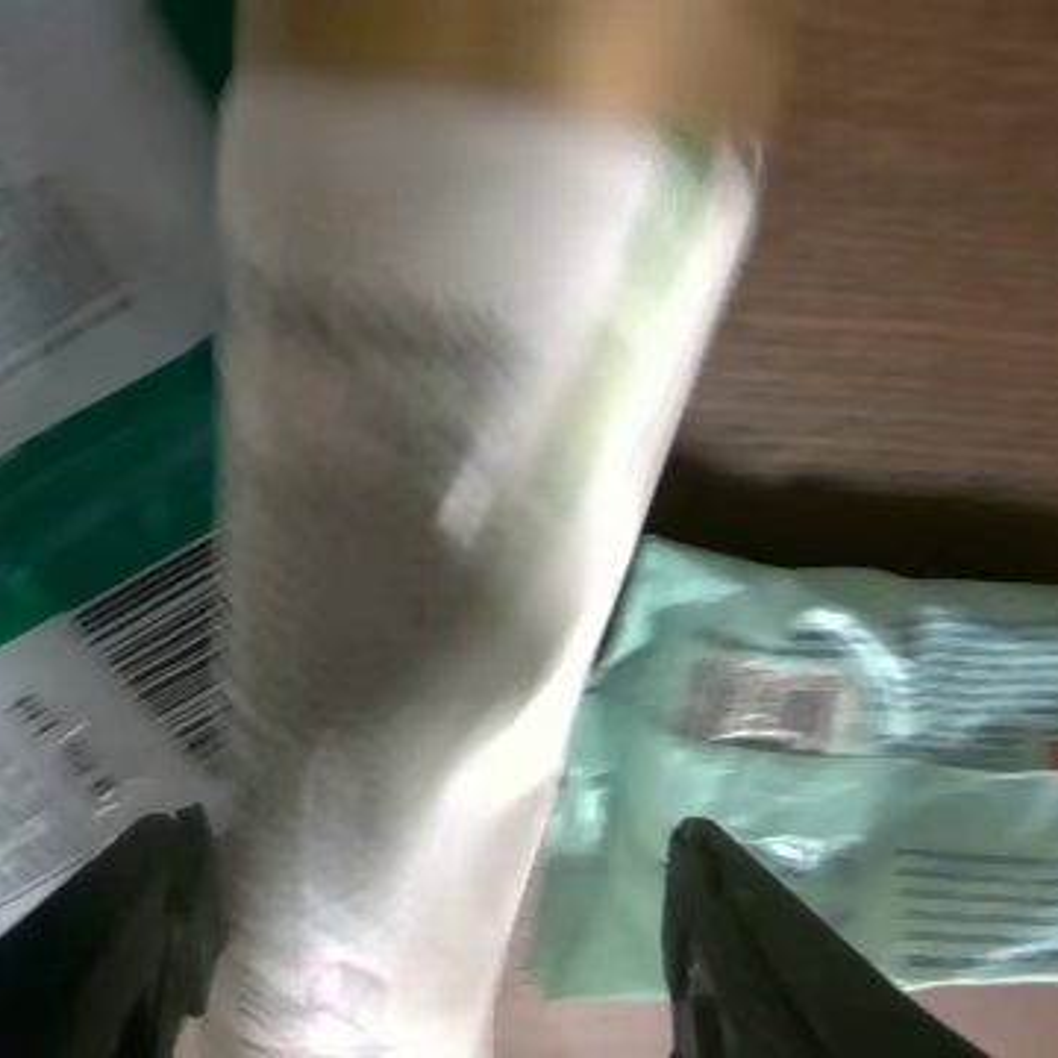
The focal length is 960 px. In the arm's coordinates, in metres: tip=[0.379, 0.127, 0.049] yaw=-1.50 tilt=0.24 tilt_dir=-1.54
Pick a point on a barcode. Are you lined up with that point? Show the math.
Barcode: at (148, 621)
Where the gripper would land: (385, 800)
Error right in the image ≈ -0.024 m
Error up in the image ≈ 0.010 m
Image right, in the arm's axes = (cos(yaw), sin(yaw)) = (cos(-1.50), sin(-1.50)) = (0.071, -0.997)
Image up, in the arm's axes = (-sin(yaw), cos(yaw)) = (0.997, 0.071)
Move = error right * image right + error up * image up = -0.024 * (0.071, -0.997) + 0.010 * (0.997, 0.071) = (0.008, 0.025) m
New position = tip + move = (0.379, 0.127) + (0.008, 0.025) = (0.387, 0.152) m
Distance to move = sqrt(0.008^2 + 0.025^2) = 0.026 m
Lined up (within 0.02 m)? 0.026 >= 0.02, so no
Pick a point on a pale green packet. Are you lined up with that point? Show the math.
Pale green packet: at (933, 733)
Where the gripper would land: (385, 800)
Error right in the image ≈ 0.090 m
Error up in the image ≈ -0.018 m, after correcting for the viewing angle (in raw pixels, the point is above the landing spot)
Image right, in the arm's axes = (cos(yaw), sin(yaw)) = (cos(-1.50), sin(-1.50)) = (0.071, -0.997)
Image up, in the arm's axes = (-sin(yaw), cos(yaw)) = (0.997, 0.071)
Move = error right * image right + error up * image up = 0.090 * (0.071, -0.997) + (-0.018) * (0.997, 0.071) = (-0.012, -0.091) m
New position = tip + move = (0.379, 0.127) + (-0.012, -0.091) = (0.367, 0.036) m
Distance to move = sqrt((-0.012)^2 + (-0.091)^2) = 0.092 m
Lined up (within 0.02 m)? 0.092 >= 0.02, so no
